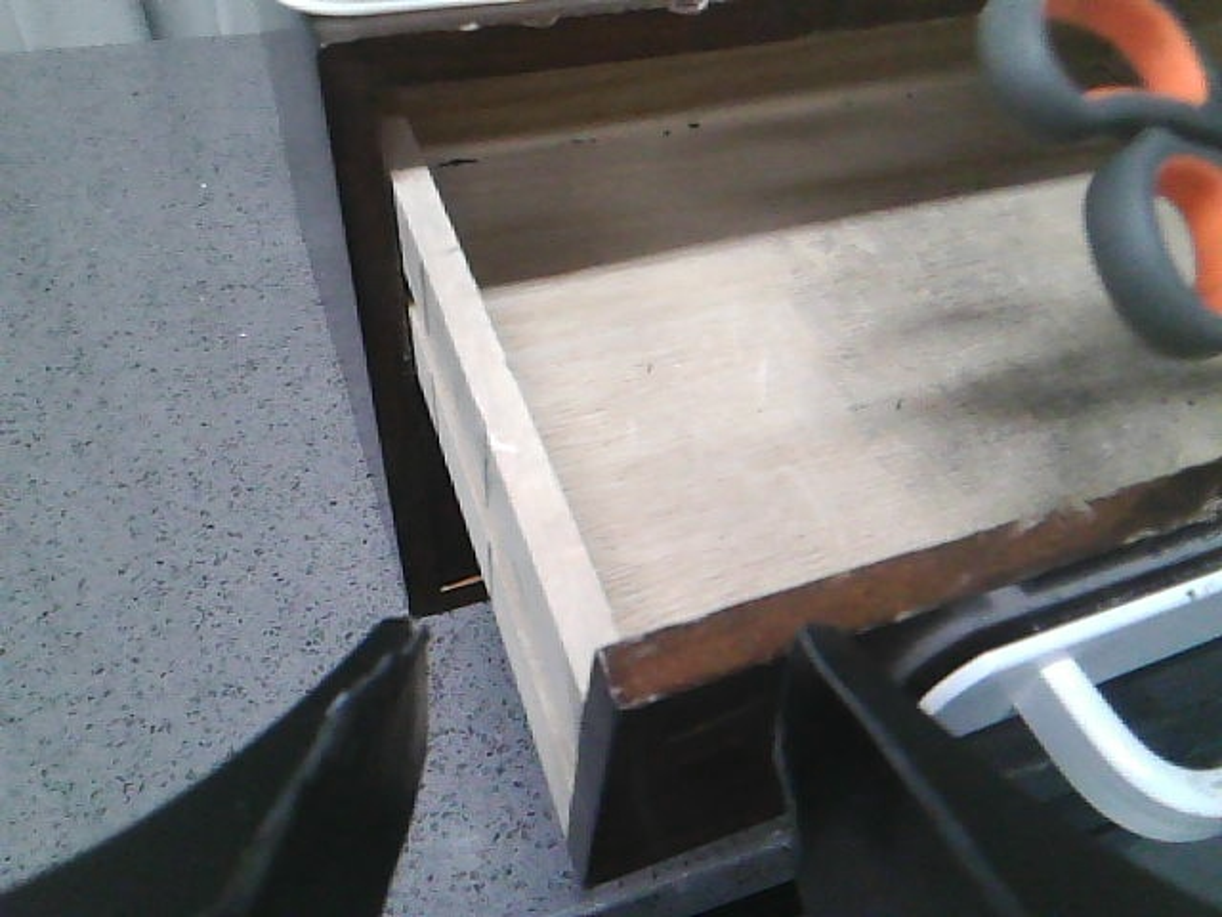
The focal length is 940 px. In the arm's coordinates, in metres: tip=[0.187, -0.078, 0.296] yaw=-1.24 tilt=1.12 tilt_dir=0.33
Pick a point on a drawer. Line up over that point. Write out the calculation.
Drawer: pixel (764, 402)
Spot straight below the gripper: (604, 731)
Offset right in the picture ≈ 0.045 m
Offset up in the picture ≈ 0.126 m
Picture right, in the arm's axes = (cos(yaw), sin(yaw)) = (cos(-1.24), sin(-1.24)) = (0.325, -0.946)
Picture up, in the arm's axes = (-sin(yaw), cos(yaw)) = (0.946, 0.325)
Move = offset right × picture right + offset up × picture up = 0.045 × (0.325, -0.946) + 0.126 × (0.946, 0.325) = (0.134, -0.002) m
New position = tip + move = (0.187, -0.078) + (0.134, -0.002) = (0.321, -0.080) m
Distance to move = √(0.134² + (-0.002)²) = 0.134 m
Lined up to begin with (within 0.02 m)? 0.134 ≥ 0.02, so no
